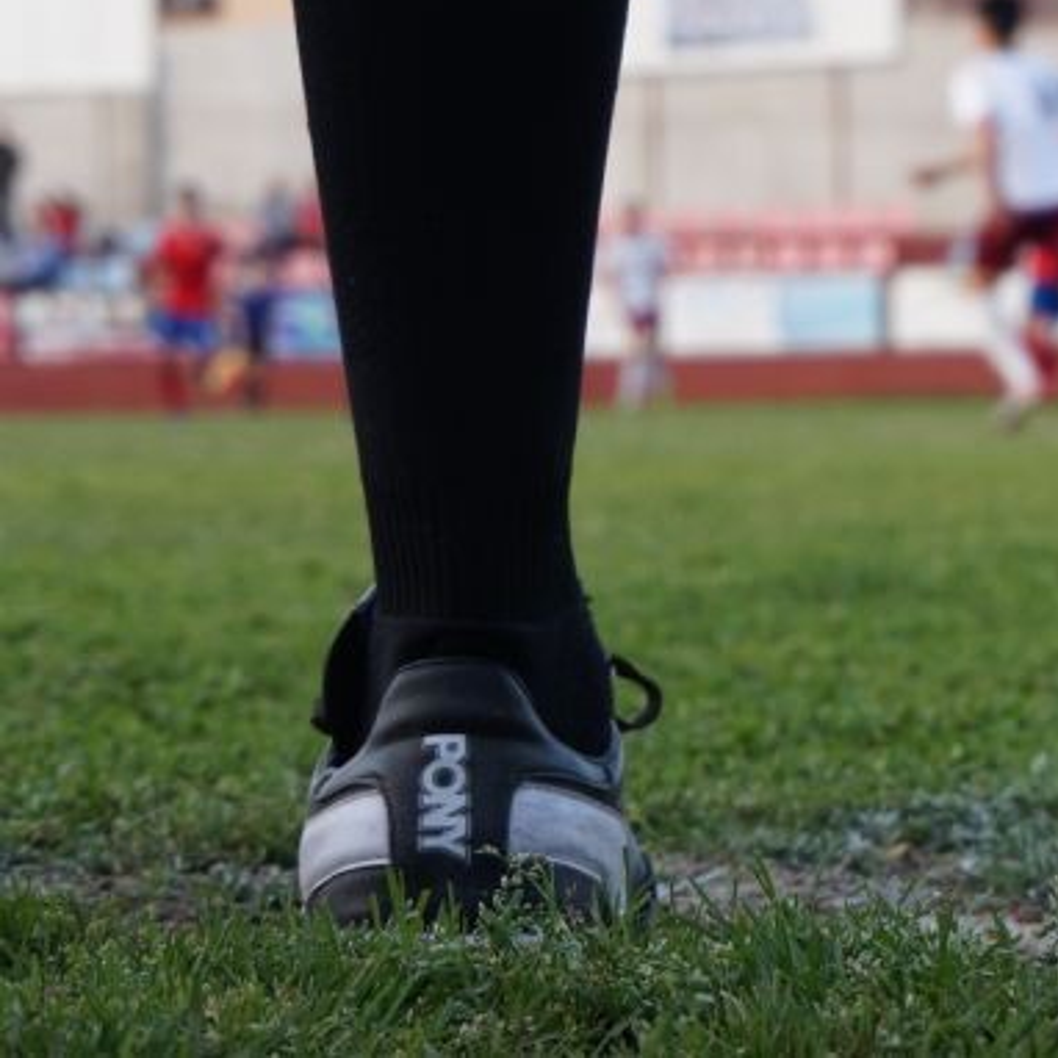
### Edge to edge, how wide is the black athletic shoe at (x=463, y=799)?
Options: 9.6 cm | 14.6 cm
9.6 cm

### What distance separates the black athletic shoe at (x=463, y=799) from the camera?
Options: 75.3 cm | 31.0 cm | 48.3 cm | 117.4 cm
117.4 cm

